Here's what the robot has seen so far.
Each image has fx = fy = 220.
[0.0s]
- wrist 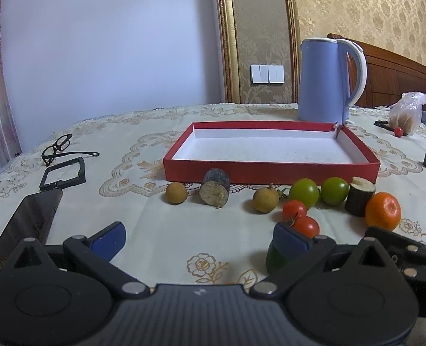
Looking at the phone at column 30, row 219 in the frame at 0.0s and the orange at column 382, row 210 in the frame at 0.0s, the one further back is the phone.
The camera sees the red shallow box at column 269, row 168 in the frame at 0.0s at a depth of 276 millimetres.
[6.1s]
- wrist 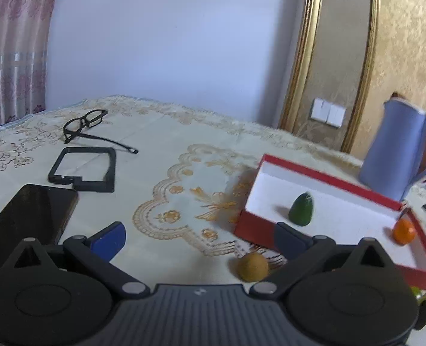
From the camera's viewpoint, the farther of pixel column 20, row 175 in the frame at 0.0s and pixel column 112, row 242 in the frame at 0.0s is pixel column 20, row 175 in the frame at 0.0s.
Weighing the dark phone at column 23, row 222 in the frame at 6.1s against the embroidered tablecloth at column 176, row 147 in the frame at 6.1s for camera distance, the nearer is the dark phone.
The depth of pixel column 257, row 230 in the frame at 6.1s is 211 millimetres.
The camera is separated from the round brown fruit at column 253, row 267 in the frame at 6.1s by 171 millimetres.
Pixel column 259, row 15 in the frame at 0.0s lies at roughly 852 millimetres from the camera.
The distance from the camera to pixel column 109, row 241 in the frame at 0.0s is 109 millimetres.
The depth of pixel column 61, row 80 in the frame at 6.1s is 888 millimetres.
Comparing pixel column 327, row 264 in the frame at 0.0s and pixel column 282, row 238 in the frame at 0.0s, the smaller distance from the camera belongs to pixel column 327, row 264 in the frame at 0.0s.
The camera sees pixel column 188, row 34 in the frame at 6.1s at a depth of 829 millimetres.
